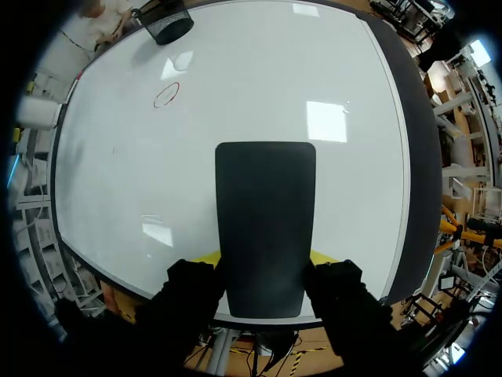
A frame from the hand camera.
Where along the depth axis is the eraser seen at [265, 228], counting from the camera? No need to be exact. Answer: 3 inches
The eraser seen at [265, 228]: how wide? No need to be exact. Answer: 2 inches
